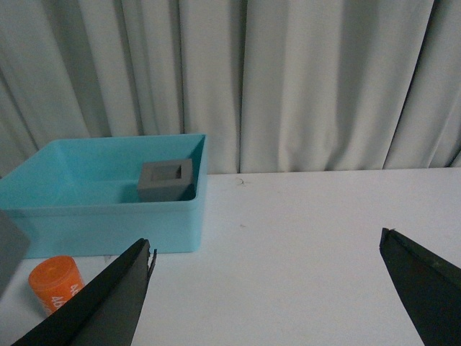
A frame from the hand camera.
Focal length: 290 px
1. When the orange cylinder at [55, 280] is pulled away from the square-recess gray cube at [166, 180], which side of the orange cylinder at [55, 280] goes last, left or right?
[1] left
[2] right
[2]
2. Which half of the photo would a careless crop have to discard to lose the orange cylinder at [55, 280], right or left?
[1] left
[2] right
[1]
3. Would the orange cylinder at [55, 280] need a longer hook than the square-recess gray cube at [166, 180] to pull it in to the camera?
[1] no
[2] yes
[1]
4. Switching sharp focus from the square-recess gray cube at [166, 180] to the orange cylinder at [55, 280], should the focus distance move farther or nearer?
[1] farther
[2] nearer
[2]
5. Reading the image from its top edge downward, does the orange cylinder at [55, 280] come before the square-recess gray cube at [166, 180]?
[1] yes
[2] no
[2]
